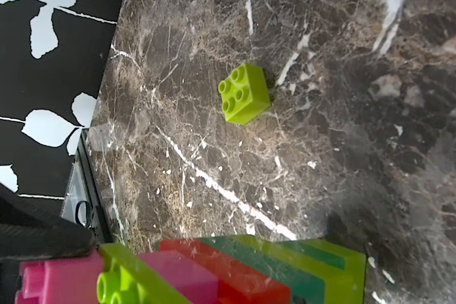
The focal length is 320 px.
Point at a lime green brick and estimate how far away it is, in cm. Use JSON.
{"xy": [244, 98], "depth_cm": 23.0}
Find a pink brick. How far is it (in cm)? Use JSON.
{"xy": [183, 274], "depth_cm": 11.7}
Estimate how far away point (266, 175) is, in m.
0.232
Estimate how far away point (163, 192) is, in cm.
35.4
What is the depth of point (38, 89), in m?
0.612
